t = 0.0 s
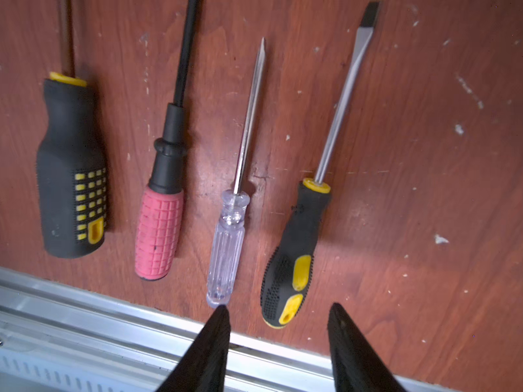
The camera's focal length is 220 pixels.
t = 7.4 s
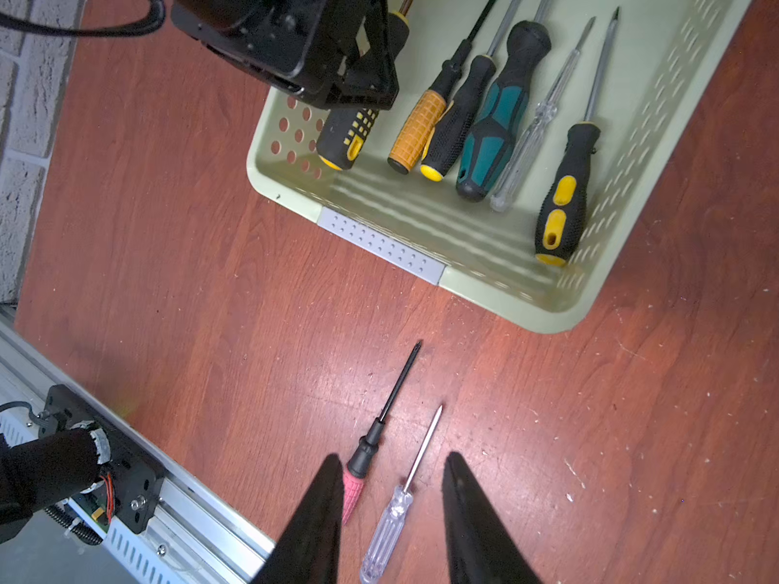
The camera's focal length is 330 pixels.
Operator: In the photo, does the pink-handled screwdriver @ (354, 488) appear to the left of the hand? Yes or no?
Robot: Yes
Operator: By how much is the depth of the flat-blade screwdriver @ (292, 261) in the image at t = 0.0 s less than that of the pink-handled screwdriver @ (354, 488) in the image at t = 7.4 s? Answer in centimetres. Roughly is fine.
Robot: 14
